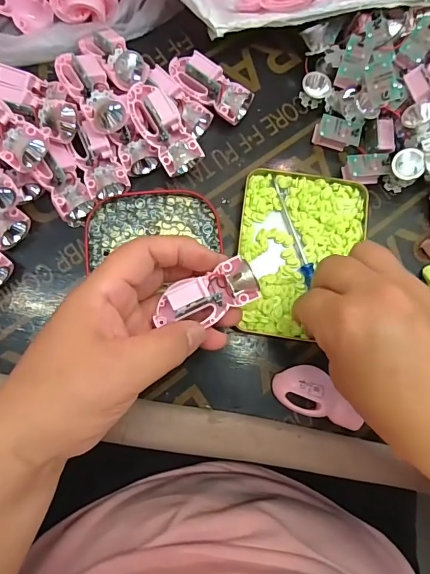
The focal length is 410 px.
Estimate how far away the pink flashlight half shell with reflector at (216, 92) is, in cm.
32.0
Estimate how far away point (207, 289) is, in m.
0.245
